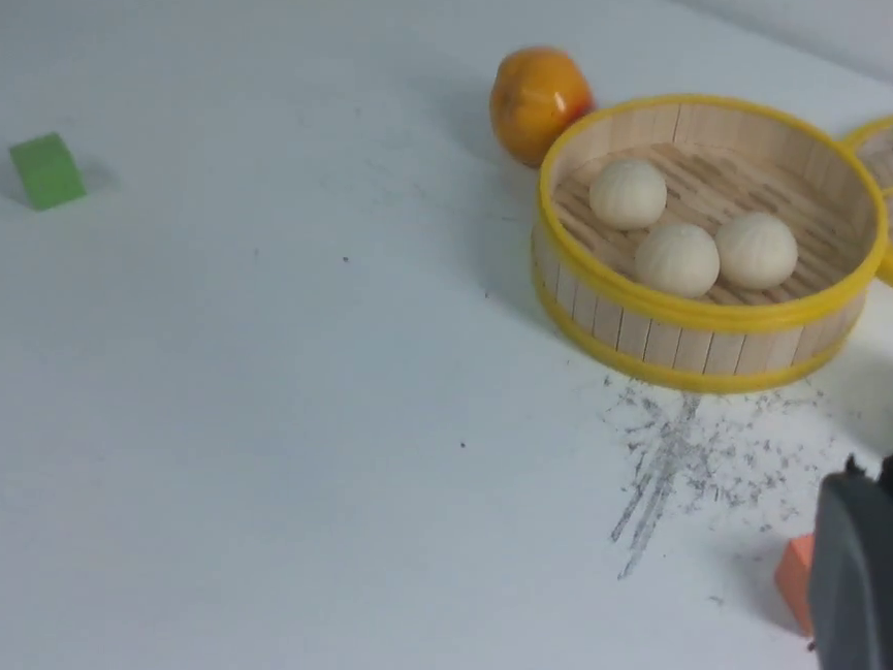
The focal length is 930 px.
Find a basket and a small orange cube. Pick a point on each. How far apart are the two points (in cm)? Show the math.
Basket: at (744, 160), depth ≈ 68.5 cm
Small orange cube: at (795, 549), depth ≈ 45.1 cm
Offset across the image ≈ 22.9 cm
Depth offset = 68.5 − 45.1 = 23.4 cm
Straight-line distance = √(offset across the image² + depth offset²) = √(22.9² + 23.4²) = 32.7 cm
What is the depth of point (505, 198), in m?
0.707
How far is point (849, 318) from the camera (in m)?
0.567
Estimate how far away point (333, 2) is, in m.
0.932
